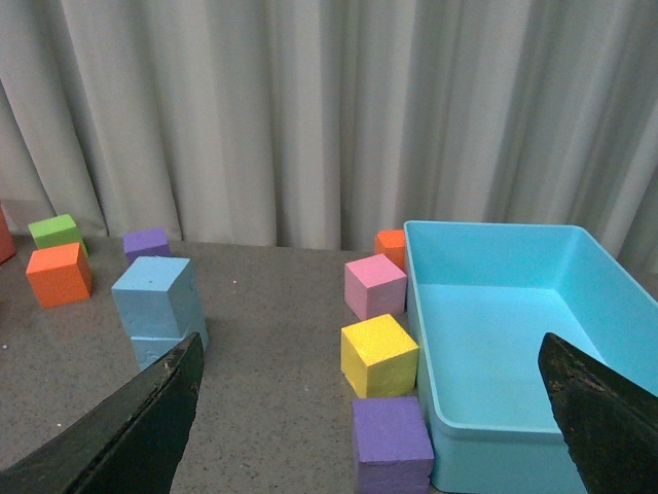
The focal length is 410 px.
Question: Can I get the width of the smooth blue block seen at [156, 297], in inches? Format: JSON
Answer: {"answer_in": 3.1}

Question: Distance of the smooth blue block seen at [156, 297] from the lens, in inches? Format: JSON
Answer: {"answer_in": 15.4}

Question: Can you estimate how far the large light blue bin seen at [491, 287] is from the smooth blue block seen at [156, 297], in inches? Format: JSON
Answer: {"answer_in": 17.8}

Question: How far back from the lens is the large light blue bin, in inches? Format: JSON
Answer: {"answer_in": 23.5}

